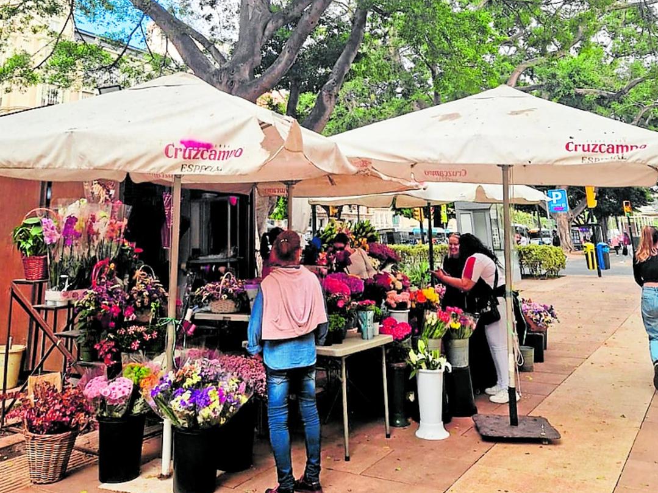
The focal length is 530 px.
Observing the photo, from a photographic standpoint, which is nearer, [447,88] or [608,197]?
[447,88]

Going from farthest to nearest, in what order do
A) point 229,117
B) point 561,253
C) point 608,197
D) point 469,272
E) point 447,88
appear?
point 608,197
point 561,253
point 447,88
point 469,272
point 229,117

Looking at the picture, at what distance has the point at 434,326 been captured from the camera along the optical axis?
4.70 meters

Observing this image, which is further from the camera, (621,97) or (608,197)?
(608,197)

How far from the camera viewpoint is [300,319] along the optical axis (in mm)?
3307

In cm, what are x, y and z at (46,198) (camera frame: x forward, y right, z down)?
(629, -341, -58)

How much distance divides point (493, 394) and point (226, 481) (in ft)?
10.5

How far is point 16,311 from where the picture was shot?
640 cm

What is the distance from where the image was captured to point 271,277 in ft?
11.1

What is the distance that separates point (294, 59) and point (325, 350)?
777 cm

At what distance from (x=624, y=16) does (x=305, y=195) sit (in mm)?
15223

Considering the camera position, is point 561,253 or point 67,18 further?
point 561,253

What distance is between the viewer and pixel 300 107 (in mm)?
17938

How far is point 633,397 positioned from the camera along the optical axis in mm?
5678

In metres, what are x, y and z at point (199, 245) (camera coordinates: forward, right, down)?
(7.59, -1.87, -0.02)

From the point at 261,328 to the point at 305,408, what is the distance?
60cm

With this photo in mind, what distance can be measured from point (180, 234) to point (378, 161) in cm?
322

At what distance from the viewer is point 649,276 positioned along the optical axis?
5977mm

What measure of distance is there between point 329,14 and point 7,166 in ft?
38.5

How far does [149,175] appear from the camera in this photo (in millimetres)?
5057

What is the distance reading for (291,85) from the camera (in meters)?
13.0

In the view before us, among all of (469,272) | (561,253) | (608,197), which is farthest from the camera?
(608,197)

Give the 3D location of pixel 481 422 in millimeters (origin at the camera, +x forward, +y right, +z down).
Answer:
(4655, 1334, 1544)
